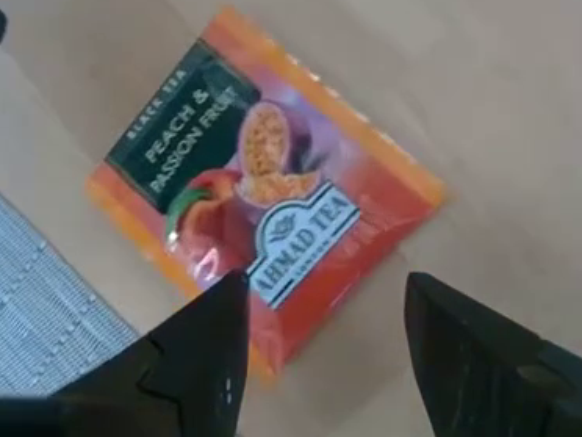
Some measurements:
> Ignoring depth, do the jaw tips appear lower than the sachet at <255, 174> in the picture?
yes
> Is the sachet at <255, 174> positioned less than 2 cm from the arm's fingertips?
no
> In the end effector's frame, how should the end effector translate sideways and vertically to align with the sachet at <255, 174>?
left 1.8 cm / up 2.0 cm
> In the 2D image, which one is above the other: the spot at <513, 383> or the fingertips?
the fingertips
